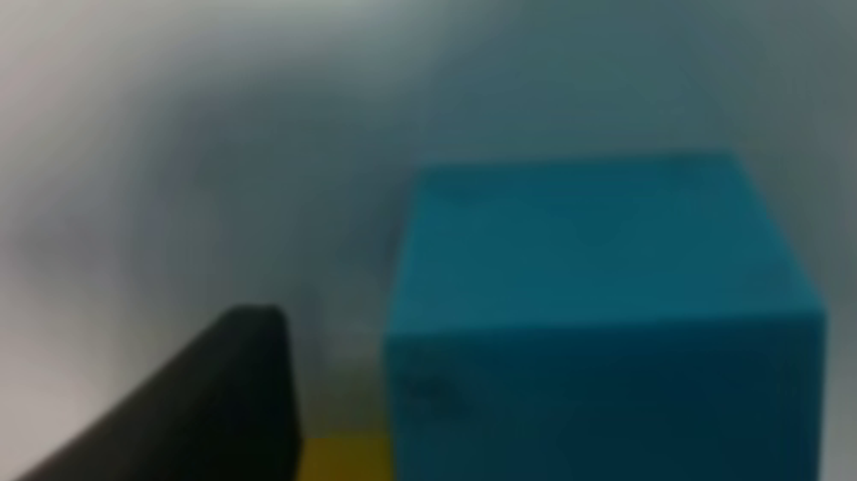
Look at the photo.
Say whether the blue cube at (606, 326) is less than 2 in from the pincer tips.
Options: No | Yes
Yes
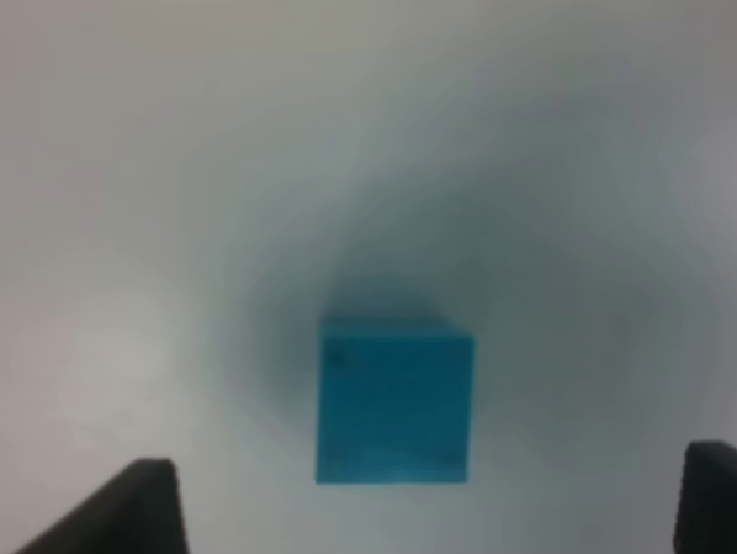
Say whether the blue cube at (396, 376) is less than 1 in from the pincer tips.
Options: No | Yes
No
